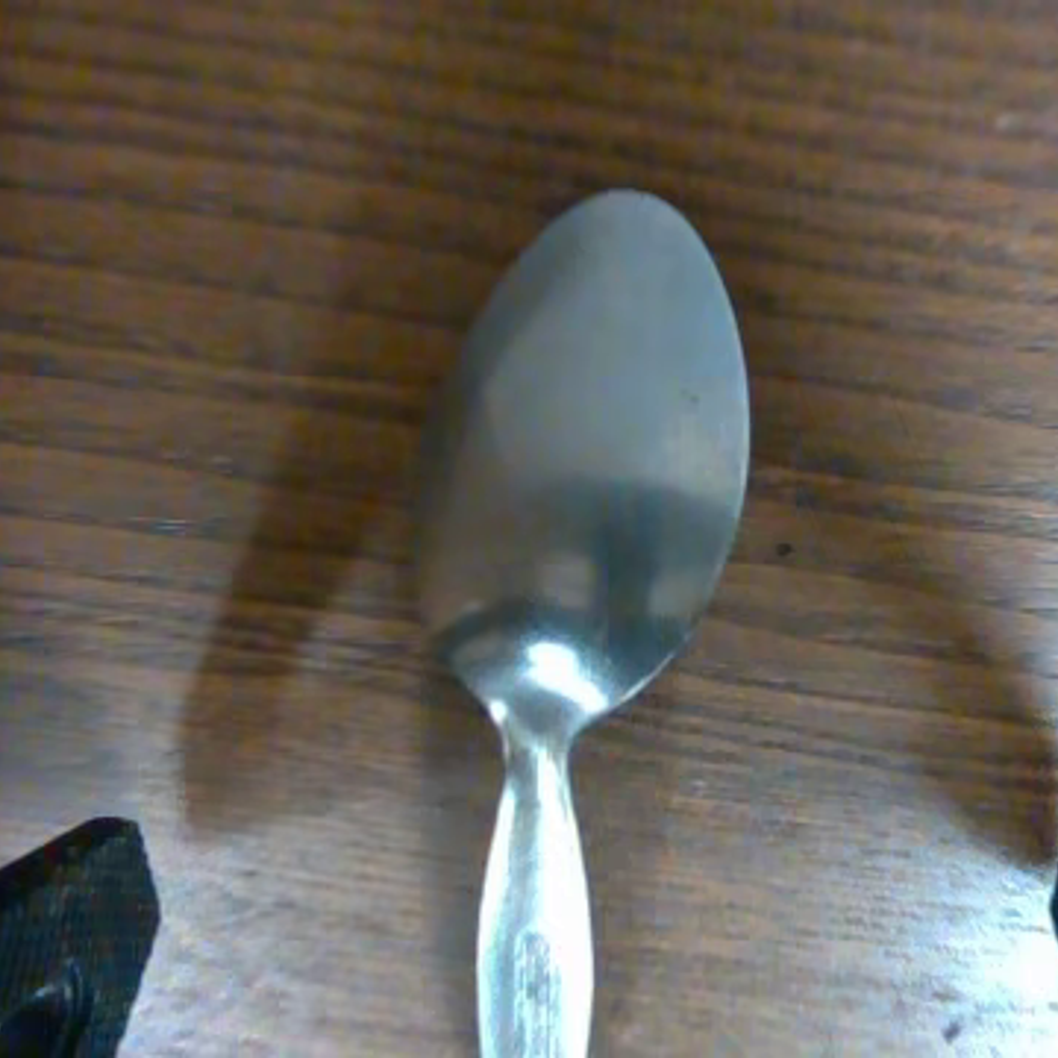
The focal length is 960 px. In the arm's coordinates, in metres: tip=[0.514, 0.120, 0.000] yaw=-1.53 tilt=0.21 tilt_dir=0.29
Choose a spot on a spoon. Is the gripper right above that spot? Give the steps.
Spoon: at (592, 427)
Where the gripper would land: (606, 834)
Offset right in the image: about -0.001 m
Offset up in the image: about 0.044 m
Image right, in the arm's axes = (cos(yaw), sin(yaw)) = (cos(-1.53), sin(-1.53)) = (0.041, -0.999)
Image up, in the arm's axes = (-sin(yaw), cos(yaw)) = (0.999, 0.041)
Move = offset right * image right + offset up * image up = -0.001 * (0.041, -0.999) + 0.044 * (0.999, 0.041) = (0.044, 0.003) m
Goal = tip + move = (0.514, 0.120) + (0.044, 0.003) = (0.558, 0.123) m
Length of the move = sqrt(0.044^2 + 0.003^2) = 0.044 m
Lined up (within 0.02 m)? 0.044 >= 0.02, so no
